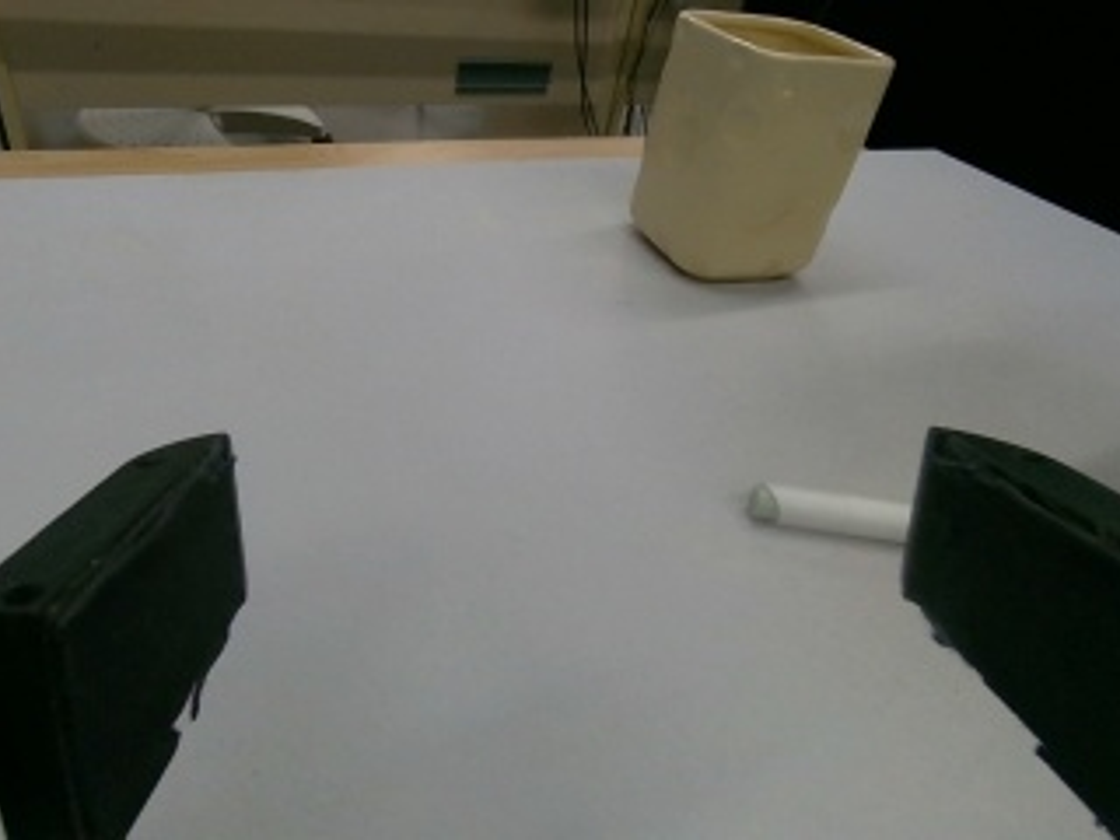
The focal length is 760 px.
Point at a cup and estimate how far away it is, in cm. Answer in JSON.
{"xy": [771, 89], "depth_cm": 31.4}
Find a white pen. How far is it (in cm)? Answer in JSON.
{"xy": [785, 505], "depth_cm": 24.1}
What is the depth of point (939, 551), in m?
0.086
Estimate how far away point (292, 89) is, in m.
1.413
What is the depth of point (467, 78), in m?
1.537
